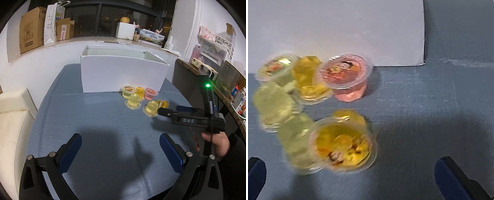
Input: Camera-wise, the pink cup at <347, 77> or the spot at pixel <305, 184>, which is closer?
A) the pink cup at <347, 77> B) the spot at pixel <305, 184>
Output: B
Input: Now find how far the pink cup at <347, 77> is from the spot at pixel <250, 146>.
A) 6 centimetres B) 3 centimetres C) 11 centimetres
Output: C
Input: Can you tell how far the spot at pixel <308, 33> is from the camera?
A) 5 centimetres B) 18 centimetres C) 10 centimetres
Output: B
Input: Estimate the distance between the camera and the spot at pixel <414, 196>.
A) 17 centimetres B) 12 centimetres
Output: B
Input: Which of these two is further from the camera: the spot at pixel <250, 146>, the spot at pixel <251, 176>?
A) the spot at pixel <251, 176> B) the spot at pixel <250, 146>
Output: B
